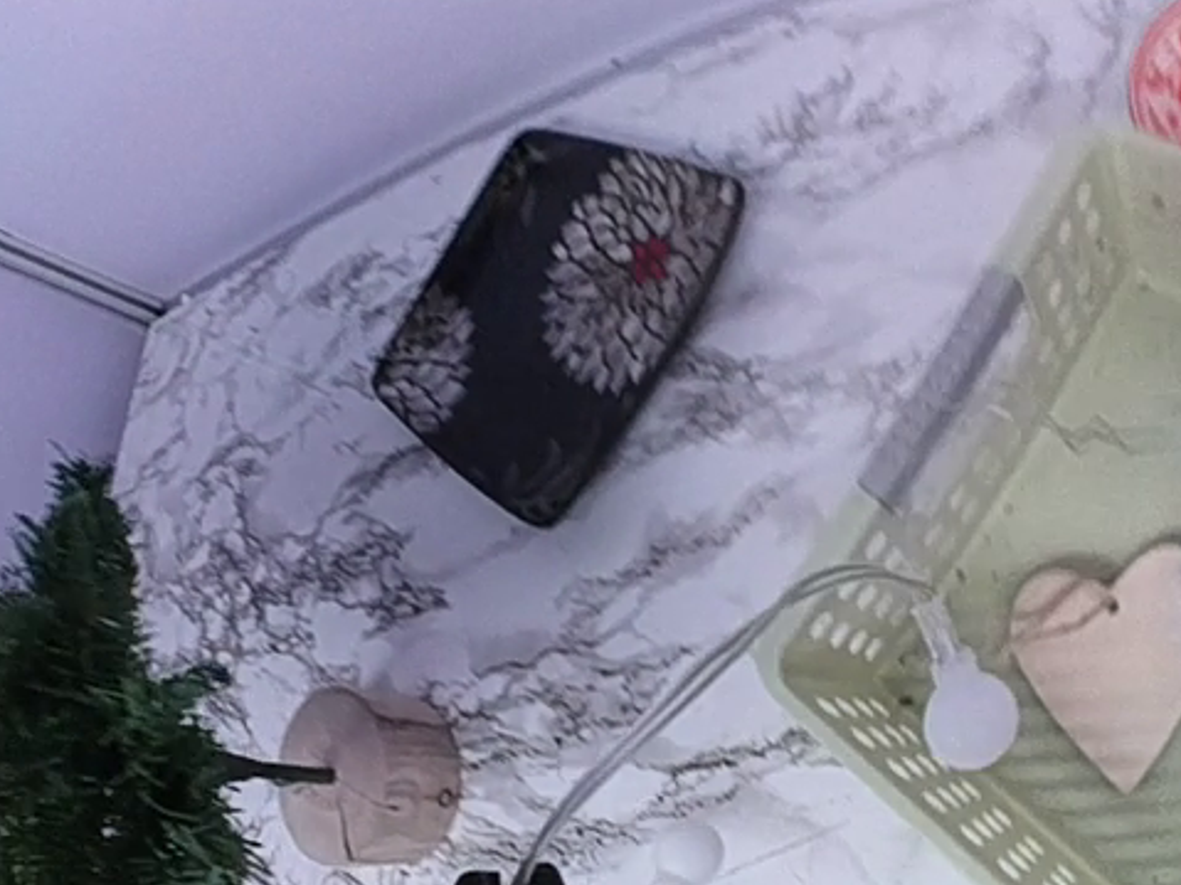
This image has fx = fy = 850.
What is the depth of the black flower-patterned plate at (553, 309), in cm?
44.8
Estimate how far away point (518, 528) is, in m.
0.436
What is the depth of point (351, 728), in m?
0.405
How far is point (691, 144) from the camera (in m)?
0.430
